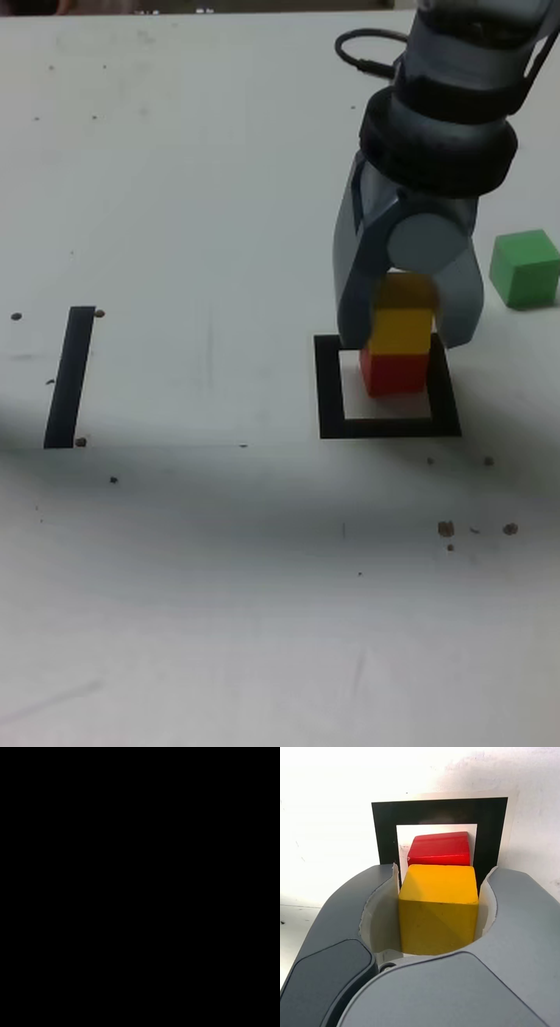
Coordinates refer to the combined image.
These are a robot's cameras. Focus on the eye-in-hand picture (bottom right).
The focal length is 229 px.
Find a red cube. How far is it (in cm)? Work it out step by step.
Pixel: (440, 849)
Edges: (409, 848), (469, 848)
Size in pixels = 469 - 409 = 60 px
Actual size ~ 4.1 cm
Distance = focal length * actual size / size in pixels = 229 * 4.1 / 60 = 15.6 cm
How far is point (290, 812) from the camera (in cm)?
19.4
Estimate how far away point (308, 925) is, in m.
0.274
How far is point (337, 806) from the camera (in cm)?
18.2
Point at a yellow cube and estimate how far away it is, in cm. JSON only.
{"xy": [437, 907], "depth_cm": 11.2}
